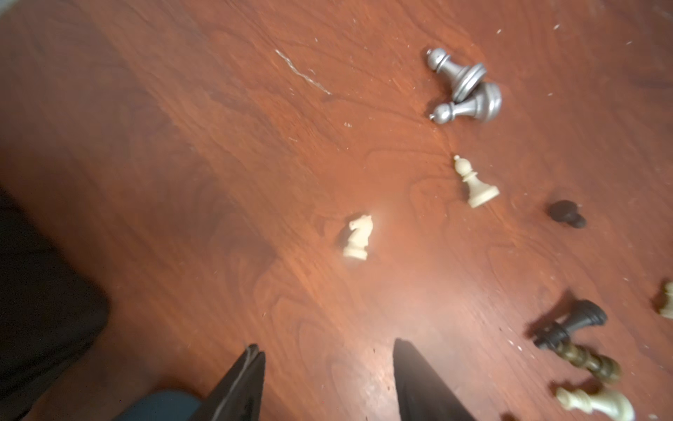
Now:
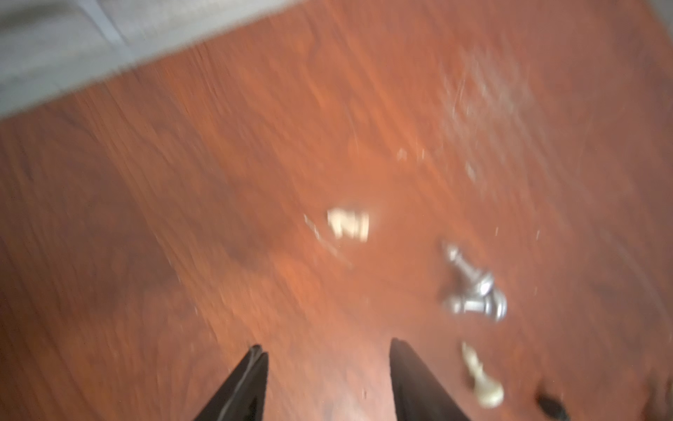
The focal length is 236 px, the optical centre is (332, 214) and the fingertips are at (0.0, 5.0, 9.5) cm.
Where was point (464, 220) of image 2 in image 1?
[457, 27]
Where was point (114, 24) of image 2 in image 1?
out of view
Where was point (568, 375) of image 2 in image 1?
[589, 184]
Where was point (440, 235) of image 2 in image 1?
[426, 47]
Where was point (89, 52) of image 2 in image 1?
out of view
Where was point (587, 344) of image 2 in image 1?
[619, 150]
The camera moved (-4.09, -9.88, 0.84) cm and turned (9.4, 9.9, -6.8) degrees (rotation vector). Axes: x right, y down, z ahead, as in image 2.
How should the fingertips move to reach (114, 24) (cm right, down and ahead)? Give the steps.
Same point in image 1: out of view, so can't triangulate
Depth by eye ≈ 18.3 cm
Right of the camera ≈ -17.0 cm
Down from the camera ≈ -13.9 cm
Offset = (right, down, depth) - fingertips = (-17.0, -13.9, 18.3) - (0.0, 5.0, 9.5) = (-17.0, -18.9, 8.8) cm
Between the fingers? no
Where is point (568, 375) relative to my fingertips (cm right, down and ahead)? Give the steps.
Same point in image 1: (589, 184)
Lens distortion: small, but non-square pixels can throw off triangulation
Depth by eye ≈ 20.3 cm
Right of the camera ≈ 20.4 cm
Down from the camera ≈ 13.1 cm
Offset = (right, down, depth) - fingertips = (20.4, 13.1, 20.3) - (0.0, 5.0, 9.5) = (20.4, 8.1, 10.8) cm
Between the fingers? no
